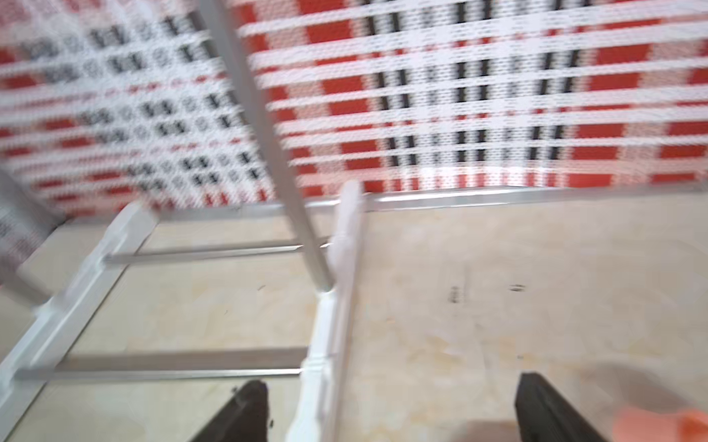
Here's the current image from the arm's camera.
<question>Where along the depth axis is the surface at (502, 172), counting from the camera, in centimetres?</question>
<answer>53.2 cm</answer>
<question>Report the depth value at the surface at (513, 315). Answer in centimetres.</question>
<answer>37.5 cm</answer>
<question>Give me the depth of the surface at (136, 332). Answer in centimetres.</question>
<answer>49.4 cm</answer>
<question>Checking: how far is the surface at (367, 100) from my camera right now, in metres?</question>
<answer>0.494 m</answer>
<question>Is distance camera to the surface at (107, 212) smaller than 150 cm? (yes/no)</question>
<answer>Yes</answer>
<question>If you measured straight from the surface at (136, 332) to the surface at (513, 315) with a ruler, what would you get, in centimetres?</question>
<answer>49.0 cm</answer>
